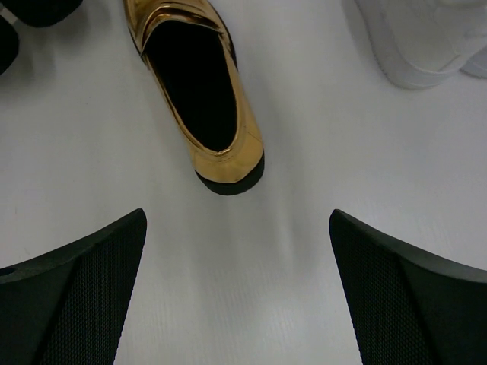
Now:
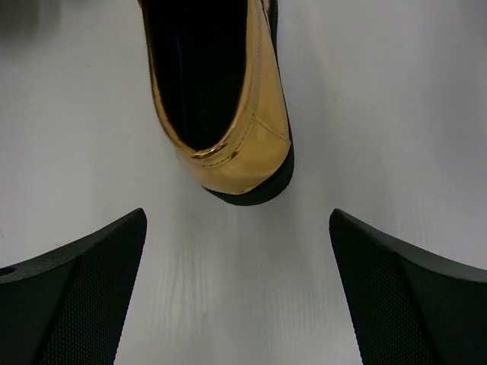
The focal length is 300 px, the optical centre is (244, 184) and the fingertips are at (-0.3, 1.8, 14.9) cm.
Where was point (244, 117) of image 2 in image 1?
[241, 128]
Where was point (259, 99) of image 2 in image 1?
[245, 117]
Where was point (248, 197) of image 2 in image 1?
[238, 185]
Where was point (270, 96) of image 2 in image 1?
[249, 114]
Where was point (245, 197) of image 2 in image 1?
[236, 185]
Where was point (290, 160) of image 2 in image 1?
[263, 157]
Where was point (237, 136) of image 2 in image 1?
[239, 140]
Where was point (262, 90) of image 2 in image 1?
[244, 113]
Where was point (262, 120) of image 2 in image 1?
[249, 130]
